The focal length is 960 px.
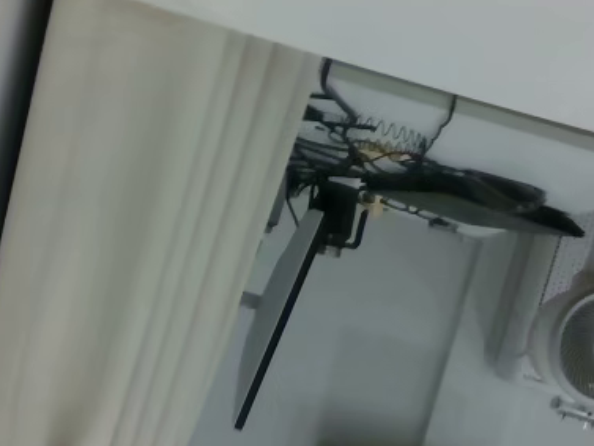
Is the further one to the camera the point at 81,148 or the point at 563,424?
the point at 563,424

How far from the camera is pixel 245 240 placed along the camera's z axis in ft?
2.326

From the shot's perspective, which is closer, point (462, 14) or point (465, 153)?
point (462, 14)

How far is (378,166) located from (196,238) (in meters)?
0.911

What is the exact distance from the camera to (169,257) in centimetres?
65.9

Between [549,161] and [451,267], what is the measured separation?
6.097ft

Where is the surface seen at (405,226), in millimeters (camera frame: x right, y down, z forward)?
(340, 10, 3009)

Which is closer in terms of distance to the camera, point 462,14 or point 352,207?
point 462,14

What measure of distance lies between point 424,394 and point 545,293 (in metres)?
0.516

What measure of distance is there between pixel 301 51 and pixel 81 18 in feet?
0.514

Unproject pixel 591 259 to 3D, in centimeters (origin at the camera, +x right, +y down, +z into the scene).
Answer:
(79.3, 9.9, 261.4)

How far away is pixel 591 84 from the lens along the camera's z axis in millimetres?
507

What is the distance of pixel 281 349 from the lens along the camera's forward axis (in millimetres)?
2979

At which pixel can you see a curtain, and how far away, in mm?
[117,284], 646 mm

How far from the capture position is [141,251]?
64.5cm

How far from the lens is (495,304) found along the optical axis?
2998mm

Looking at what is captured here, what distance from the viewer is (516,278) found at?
117.40 inches

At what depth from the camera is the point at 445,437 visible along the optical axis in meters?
2.966
